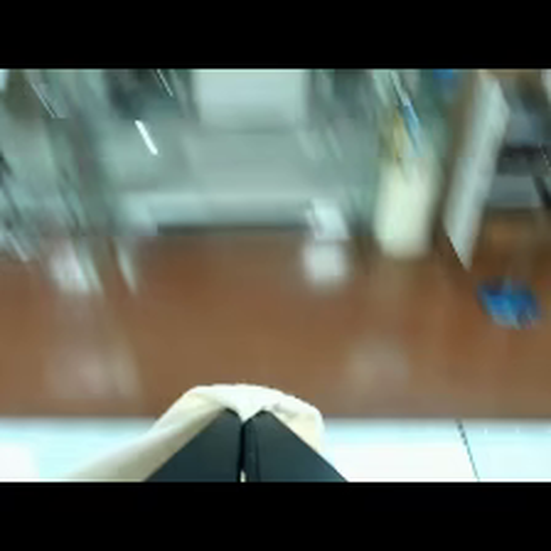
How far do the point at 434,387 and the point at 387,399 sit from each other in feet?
0.284

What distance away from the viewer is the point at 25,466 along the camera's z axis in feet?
2.731

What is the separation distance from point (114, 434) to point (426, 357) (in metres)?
0.554

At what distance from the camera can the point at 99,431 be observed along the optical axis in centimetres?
89.0

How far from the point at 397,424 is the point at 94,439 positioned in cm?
47.4

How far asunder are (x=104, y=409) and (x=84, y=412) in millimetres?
32

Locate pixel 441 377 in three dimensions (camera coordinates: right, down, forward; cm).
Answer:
(34.6, 12.1, 96.6)

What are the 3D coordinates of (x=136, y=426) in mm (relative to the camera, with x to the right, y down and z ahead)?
(-163, 191, 897)

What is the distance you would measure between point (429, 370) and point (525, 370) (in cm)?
16.1

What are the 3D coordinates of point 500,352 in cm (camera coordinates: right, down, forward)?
(46.5, 8.2, 100.4)

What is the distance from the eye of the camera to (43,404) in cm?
94.3

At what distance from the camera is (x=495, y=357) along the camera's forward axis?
99.7 cm

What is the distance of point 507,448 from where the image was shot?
0.845 meters

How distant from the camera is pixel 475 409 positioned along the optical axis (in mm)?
907

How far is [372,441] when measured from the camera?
0.862m

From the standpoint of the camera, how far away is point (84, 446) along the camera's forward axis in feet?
2.832

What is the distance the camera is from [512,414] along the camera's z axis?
898mm

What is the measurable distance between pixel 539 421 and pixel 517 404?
0.041 meters
